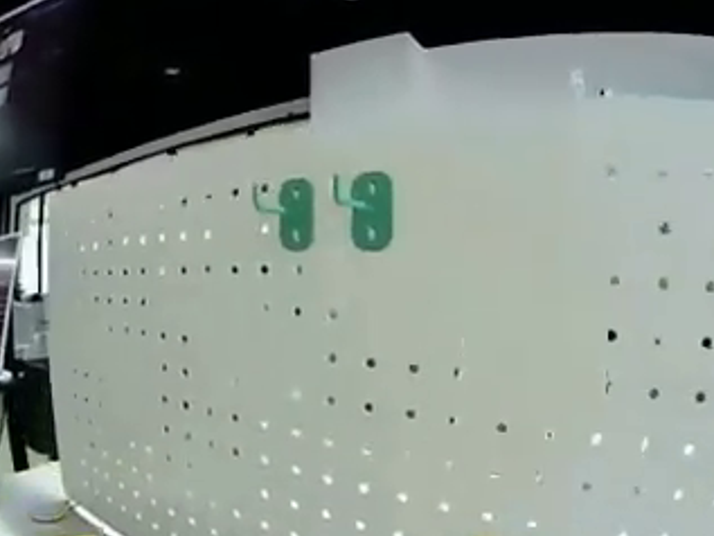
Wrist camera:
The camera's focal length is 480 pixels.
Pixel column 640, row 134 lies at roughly 7.9 in from the camera.
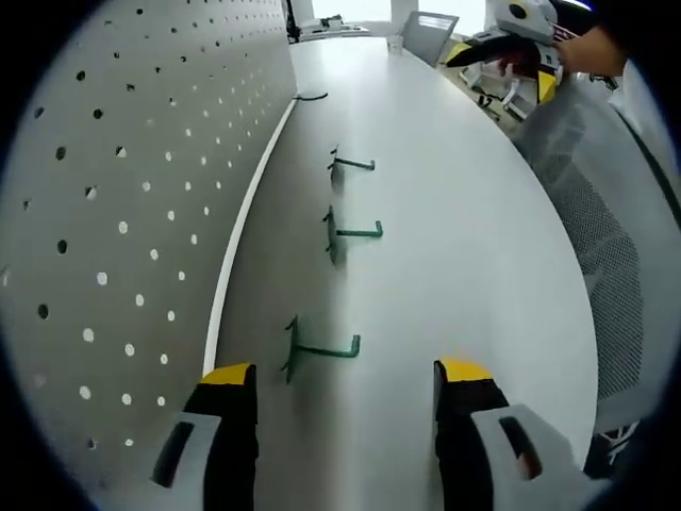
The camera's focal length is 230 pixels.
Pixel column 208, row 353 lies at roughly 5.1 in from the camera.
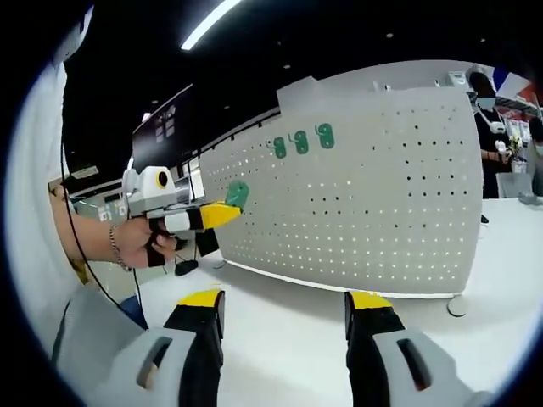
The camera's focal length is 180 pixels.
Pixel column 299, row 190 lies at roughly 13.9 in from the camera.
